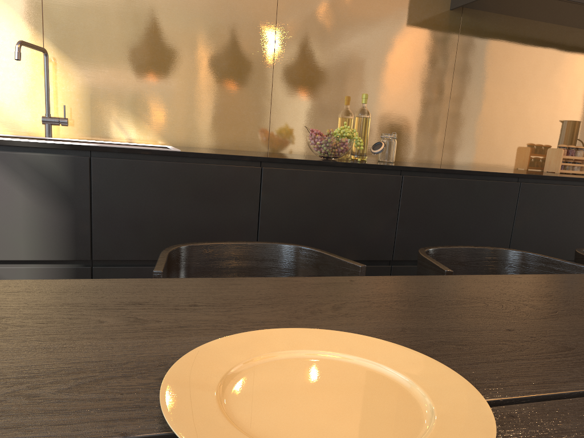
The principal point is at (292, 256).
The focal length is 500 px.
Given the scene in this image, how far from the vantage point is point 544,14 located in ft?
9.33

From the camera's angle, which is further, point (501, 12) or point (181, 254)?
point (501, 12)

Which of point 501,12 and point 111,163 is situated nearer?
point 111,163

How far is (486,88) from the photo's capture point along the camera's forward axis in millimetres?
2991

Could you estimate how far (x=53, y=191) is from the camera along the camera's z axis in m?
1.78

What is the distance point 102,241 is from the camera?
1.87 metres

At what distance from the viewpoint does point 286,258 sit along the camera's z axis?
1.44 m

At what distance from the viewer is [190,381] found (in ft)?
1.83

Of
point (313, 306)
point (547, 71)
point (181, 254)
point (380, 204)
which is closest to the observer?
point (313, 306)

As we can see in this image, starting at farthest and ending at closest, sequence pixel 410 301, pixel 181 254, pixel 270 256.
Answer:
pixel 270 256, pixel 181 254, pixel 410 301

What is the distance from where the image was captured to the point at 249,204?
201 centimetres

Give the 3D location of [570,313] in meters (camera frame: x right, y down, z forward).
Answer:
(0.53, 0.11, 0.96)

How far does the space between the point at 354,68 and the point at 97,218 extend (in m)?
1.62

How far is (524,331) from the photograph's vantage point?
0.84 m

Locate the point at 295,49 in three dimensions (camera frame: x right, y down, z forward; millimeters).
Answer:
(16, -1069, 2605)

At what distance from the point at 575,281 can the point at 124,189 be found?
1478 millimetres

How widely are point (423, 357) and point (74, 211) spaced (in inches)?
60.1

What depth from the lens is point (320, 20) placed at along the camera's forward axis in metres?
2.61

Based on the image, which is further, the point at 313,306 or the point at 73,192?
the point at 73,192

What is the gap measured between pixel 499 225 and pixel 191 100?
5.30 feet

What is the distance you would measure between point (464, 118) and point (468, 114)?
0.03 meters

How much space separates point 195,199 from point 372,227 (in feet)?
2.53

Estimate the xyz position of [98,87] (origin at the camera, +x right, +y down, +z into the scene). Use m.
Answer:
(-0.91, -0.80, 2.38)
